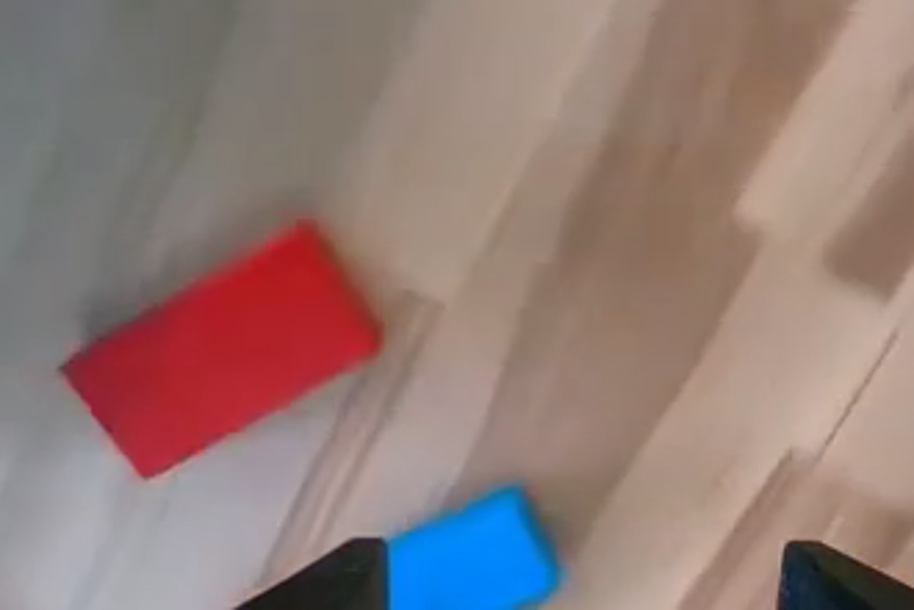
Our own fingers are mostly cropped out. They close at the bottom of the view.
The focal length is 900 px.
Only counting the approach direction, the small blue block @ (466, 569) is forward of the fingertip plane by 90 mm.
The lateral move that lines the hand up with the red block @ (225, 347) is 72 mm to the left.
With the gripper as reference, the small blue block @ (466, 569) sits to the left.
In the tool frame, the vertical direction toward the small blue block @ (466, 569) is down.
